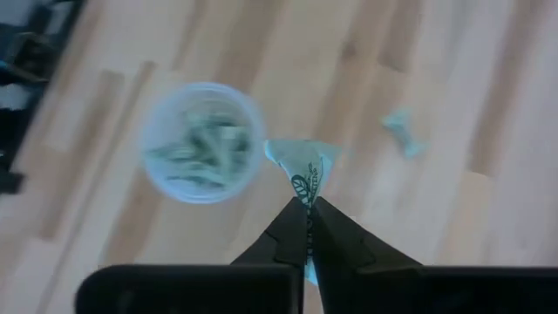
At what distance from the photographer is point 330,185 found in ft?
1.06

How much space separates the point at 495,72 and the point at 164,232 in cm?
43.1

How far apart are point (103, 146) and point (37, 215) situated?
0.359 ft

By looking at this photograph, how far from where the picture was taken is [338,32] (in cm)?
34.3

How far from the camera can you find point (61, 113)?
33.9 centimetres

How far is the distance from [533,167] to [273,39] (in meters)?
0.34

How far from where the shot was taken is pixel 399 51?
13.32 inches

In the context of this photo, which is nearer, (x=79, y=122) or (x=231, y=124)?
(x=231, y=124)

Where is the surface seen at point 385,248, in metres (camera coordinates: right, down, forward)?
(0.025, 0.021, 0.067)

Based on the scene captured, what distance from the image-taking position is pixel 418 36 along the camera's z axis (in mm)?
340

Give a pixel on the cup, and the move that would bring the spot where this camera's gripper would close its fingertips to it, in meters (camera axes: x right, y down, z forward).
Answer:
(203,142), offset (-0.082, -0.034, 0.162)

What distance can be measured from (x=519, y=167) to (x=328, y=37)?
0.27 m

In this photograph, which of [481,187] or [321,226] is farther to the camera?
[481,187]

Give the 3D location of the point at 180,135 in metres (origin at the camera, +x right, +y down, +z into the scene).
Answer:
(-0.094, -0.022, 0.271)

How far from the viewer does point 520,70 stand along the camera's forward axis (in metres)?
0.33

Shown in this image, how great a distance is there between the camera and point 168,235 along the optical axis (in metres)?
0.32

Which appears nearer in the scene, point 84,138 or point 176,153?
point 176,153

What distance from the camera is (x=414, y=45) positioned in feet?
1.11
